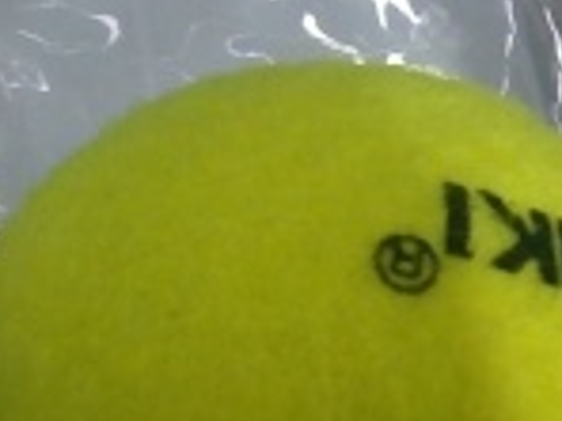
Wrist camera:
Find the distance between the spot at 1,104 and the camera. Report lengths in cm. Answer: About 28.4 cm
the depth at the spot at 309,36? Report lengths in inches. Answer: About 11.7 in
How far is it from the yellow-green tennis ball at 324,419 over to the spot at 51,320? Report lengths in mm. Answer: About 23 mm
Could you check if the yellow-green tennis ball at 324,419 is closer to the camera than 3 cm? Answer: No
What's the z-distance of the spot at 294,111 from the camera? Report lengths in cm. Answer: About 7.3 cm
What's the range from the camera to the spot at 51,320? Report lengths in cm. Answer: About 6.4 cm
